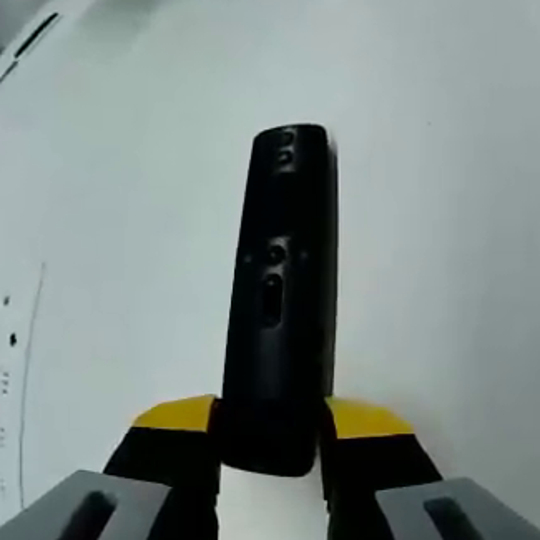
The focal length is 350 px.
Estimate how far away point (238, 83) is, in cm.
22.4
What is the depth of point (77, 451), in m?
0.151
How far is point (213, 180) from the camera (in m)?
0.196
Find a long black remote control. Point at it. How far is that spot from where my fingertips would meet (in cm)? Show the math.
Where the fingertips would meet: pixel (268, 356), depth ≈ 12.4 cm
Long black remote control: pixel (266, 417), depth ≈ 11.8 cm
Forward = object depth - fingertip depth = 11.8 - 12.4 = -0.6 cm
Right of the fingertips ≈ -0.1 cm
Down from the fingertips ≈ 2.4 cm
Distance = √(forward² + right² + down²) = √((-0.6)² + (-0.1)² + 2.4²) = 2.5 cm
